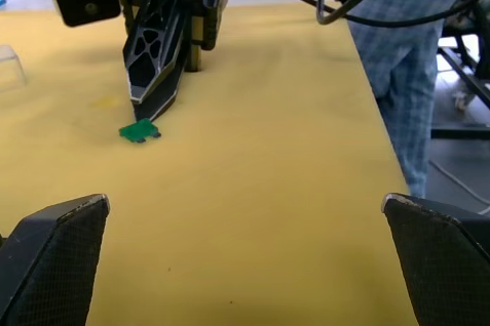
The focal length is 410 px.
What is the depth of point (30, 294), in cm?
6.2
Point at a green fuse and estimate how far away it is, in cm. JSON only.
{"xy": [140, 130], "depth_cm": 22.3}
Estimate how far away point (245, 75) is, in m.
0.283
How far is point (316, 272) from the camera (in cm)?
12.6
